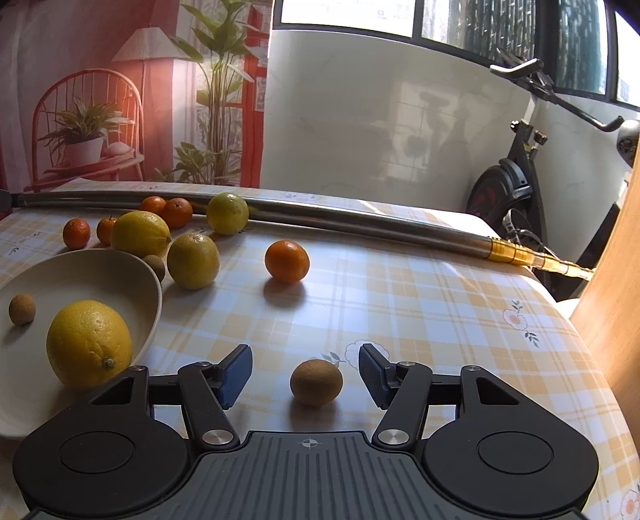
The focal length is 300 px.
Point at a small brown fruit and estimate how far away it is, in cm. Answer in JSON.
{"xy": [316, 380], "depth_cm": 15.3}
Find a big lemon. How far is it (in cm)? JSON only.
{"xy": [141, 233], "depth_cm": 23.7}
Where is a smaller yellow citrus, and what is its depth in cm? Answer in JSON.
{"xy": [192, 257], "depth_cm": 22.7}
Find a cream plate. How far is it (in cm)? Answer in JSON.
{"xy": [116, 279], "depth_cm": 22.6}
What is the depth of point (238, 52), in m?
0.867
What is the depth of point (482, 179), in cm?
112.0
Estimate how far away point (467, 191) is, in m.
1.317
